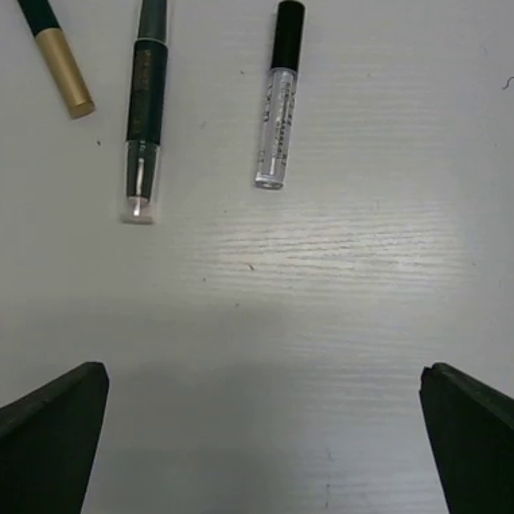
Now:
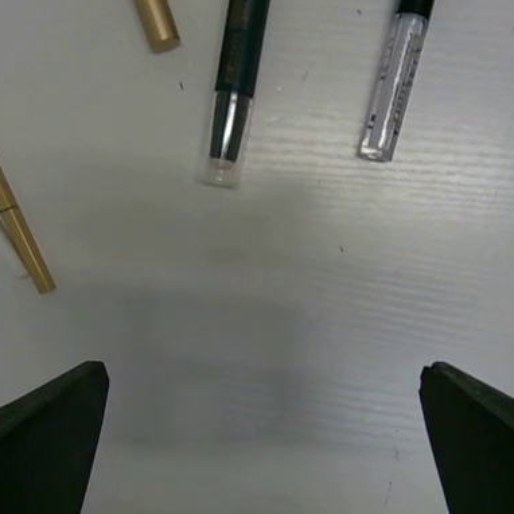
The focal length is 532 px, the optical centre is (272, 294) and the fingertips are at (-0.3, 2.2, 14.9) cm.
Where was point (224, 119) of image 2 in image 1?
[136, 163]
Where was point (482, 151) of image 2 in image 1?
[359, 173]
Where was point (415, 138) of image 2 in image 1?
[301, 167]
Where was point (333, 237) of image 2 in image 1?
[242, 257]
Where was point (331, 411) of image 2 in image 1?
[270, 430]
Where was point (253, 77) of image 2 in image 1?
[158, 128]
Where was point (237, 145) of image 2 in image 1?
[150, 185]
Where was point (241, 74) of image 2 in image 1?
[147, 125]
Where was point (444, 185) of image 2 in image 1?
[332, 203]
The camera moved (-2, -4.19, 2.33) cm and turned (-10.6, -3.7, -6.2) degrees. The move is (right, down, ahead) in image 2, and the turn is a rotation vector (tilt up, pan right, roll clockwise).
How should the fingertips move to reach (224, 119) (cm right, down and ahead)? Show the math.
In image 1: (136, 163)
Lens distortion: small
Without the rotation = (136, 163) rotated by (10.6, 3.7, 6.2) degrees = (185, 42)
Parallax in y = 42 - 119 = -77 px
Pixels from centre = 42 - 294 = -252 px
Depth = (focal length * move down - pixels from centre * move ahead) / parallax = (532 * (-4.19) - (-252) * 2.33) / (-77) = (-2229.08 - (-587.16)) / (-77) = -1641.92 / (-77) = 21.3 cm
Right of the camera = (x - centre x) * depth / focal length = (224 - 272) * 21.3 / 532 = -1.9 cm
Down from the camera = (y - centre y) * depth / focal length = (119 - 294) * 21.3 / 532 = -7.0 cm
Offset = (right, down, depth) - fingertips = (-1.9, -7.0, 21.3) - (-0.3, 2.2, 14.9) = (-1.6, -9.2, 6.4) cm
Between the fingers? no
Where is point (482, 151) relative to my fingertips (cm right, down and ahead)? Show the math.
In image 1: (359, 173)
Lens distortion: small
Without the rotation = (359, 173) rotated by (10.6, 3.7, 6.2) degrees = (420, 74)
Parallax in y = 74 - 151 = -77 px
Pixels from centre = 74 - 294 = -220 px
Depth = (focal length * move down - pixels from centre * move ahead) / parallax = (532 * (-4.19) - (-220) * 2.33) / (-77) = (-2229.08 - (-512.6)) / (-77) = -1716.48 / (-77) = 22.3 cm
Right of the camera = (x - centre x) * depth / focal length = (482 - 272) * 22.3 / 532 = 8.8 cm
Down from the camera = (y - centre y) * depth / focal length = (151 - 294) * 22.3 / 532 = -6.0 cm
Offset = (right, down, depth) - fingertips = (8.8, -6.0, 22.3) - (-0.3, 2.2, 14.9) = (9.1, -8.2, 7.4) cm
Between the fingers? no
